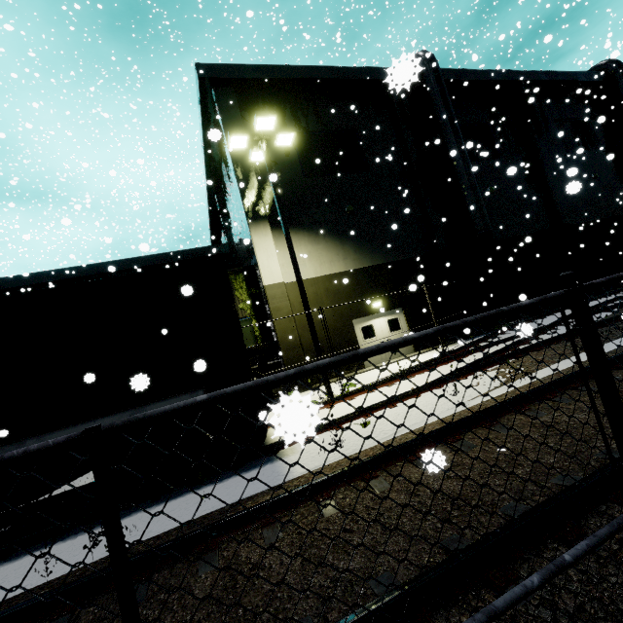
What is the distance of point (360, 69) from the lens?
55.6 ft

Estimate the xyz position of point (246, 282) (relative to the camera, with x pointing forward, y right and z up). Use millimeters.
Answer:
(16062, -3338, 1481)

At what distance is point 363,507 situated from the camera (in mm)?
3670

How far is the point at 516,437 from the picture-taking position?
14.3 ft

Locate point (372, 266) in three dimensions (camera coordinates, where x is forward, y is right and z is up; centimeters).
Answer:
(1642, 321, 239)

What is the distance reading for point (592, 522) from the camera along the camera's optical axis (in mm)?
2572

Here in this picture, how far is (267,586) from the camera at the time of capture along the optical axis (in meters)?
2.85

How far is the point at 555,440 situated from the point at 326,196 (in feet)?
48.2

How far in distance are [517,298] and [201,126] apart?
69.1 feet

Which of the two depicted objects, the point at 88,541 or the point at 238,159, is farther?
the point at 238,159

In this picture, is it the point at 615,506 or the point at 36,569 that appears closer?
the point at 615,506

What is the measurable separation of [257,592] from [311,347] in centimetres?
1204

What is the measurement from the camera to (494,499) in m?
3.20

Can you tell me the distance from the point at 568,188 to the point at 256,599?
6085mm

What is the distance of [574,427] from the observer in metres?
4.20

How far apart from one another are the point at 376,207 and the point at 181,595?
17.0 meters

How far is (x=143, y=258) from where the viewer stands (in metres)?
21.8

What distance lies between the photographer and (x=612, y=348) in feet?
25.8

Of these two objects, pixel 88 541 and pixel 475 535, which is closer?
pixel 475 535

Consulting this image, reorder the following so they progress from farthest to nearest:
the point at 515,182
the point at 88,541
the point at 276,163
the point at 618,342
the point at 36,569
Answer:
the point at 515,182, the point at 276,163, the point at 618,342, the point at 88,541, the point at 36,569

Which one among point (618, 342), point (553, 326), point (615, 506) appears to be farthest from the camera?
point (553, 326)

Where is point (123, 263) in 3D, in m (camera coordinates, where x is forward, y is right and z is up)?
(21.34, -12.91, 3.30)

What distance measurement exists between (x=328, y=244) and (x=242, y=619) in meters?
14.7
